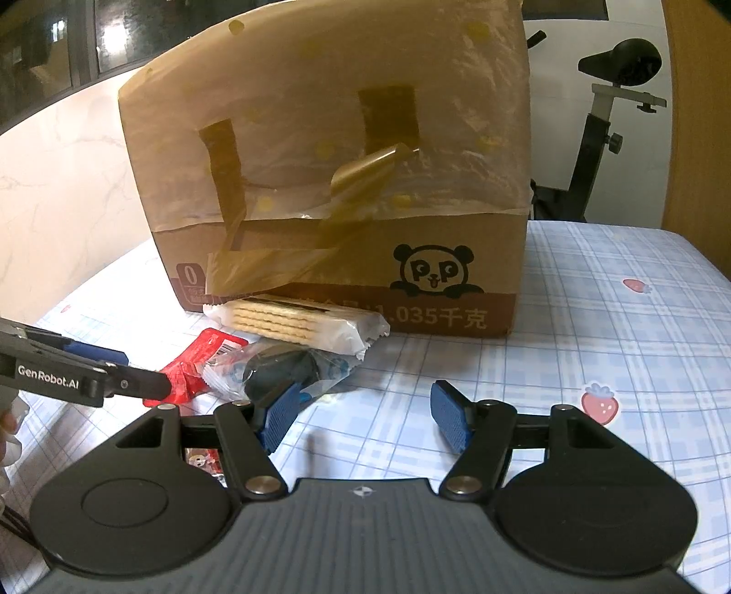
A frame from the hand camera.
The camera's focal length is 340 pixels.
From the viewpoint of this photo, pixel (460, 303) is 212 millimeters away.
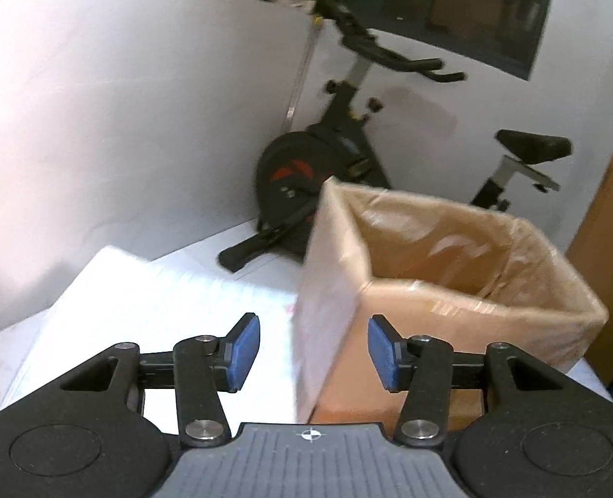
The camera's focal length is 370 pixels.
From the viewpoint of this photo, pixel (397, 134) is 1369 millimeters away.
